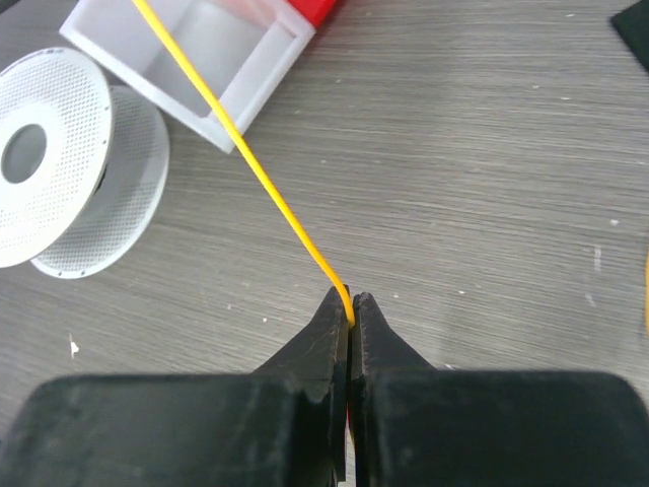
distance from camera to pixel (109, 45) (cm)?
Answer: About 41.4 cm from the camera.
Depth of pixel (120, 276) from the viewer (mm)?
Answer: Roughly 410 mm.
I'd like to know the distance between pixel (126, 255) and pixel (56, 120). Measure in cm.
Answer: Roughly 12.6 cm.
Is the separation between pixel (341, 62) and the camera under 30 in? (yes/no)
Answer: Yes
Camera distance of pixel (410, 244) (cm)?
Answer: Pixel (410, 244) sits about 30.7 cm away.
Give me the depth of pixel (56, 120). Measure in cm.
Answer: Approximately 38.8 cm.
